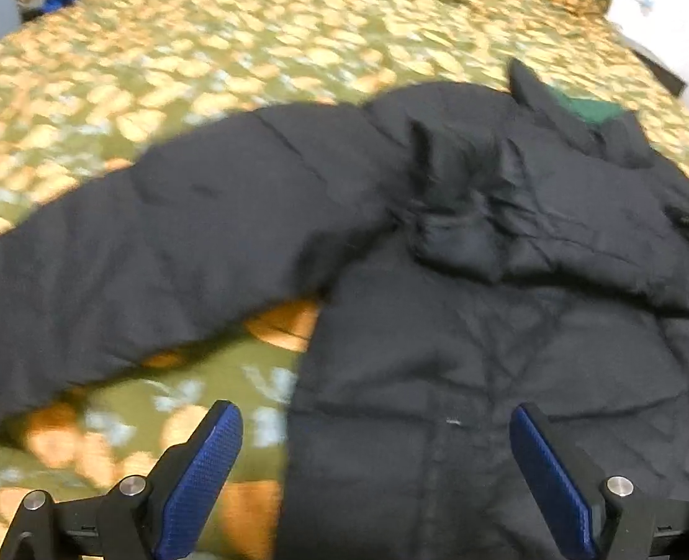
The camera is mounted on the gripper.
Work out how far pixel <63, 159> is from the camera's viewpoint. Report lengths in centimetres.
27.7
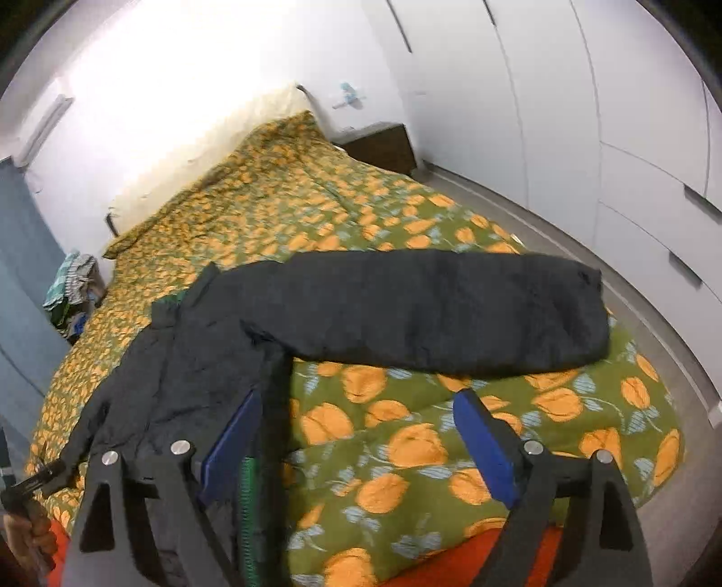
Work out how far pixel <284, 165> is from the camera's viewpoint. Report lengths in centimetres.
133.9
